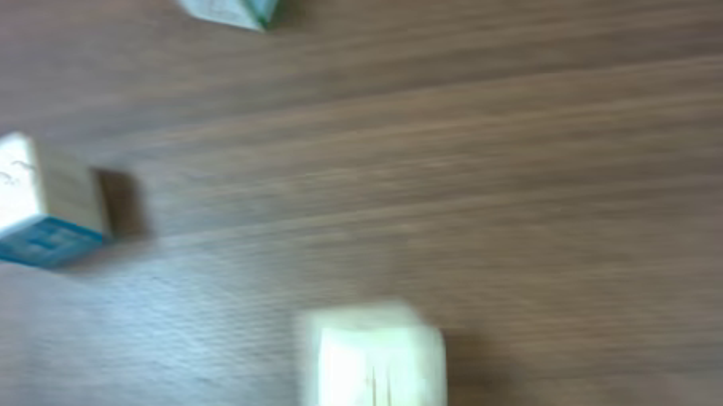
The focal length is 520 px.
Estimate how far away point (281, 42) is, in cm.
19.4
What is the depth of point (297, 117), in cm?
18.6
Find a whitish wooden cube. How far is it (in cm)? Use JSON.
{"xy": [23, 191], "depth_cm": 15.9}
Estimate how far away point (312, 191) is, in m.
0.18
